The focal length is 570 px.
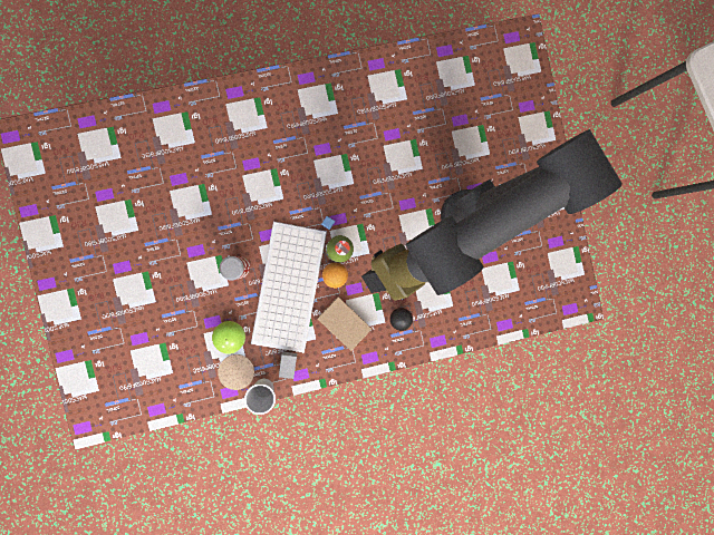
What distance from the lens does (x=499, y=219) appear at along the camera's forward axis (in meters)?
0.908

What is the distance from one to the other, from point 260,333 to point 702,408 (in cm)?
178.3

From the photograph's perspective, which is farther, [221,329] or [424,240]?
[221,329]

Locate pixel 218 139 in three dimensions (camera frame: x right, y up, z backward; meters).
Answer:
(-0.334, 0.308, -1.382)

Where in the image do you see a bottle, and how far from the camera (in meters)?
(339, 249), 1.178 meters

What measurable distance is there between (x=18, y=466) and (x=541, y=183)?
198.6 centimetres

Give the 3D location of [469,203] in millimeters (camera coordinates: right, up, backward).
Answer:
(242, 138, -1229)

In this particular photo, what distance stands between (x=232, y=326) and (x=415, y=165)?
591 mm

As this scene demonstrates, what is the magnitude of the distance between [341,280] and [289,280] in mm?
130

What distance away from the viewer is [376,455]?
207.4cm

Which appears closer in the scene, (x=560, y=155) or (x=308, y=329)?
(x=560, y=155)

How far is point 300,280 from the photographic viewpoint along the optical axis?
1386 mm

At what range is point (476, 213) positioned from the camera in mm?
931

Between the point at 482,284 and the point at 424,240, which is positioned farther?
the point at 482,284

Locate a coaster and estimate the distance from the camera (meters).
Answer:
(235, 371), 1.390 meters

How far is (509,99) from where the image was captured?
1.436 metres

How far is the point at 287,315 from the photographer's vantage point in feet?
4.542

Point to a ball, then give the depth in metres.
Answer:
[401, 319], 1.367 metres

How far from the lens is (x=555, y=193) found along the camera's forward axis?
89.1 cm

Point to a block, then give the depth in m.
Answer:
(288, 365), 1.357 m

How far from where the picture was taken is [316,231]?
1.390 m
